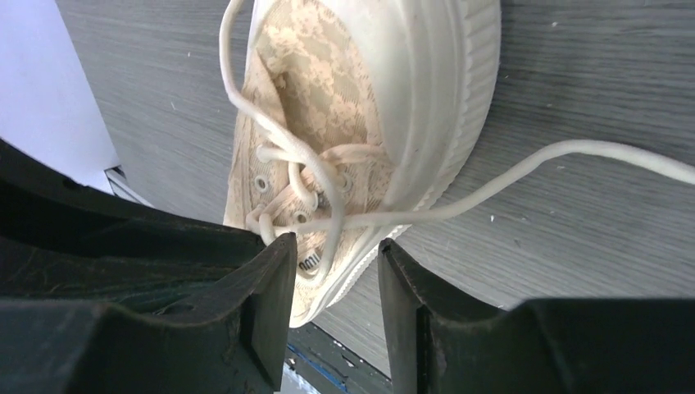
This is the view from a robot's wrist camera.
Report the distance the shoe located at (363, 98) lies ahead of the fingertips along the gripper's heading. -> Around 0.016 m to go.
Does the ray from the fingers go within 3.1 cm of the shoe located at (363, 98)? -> no
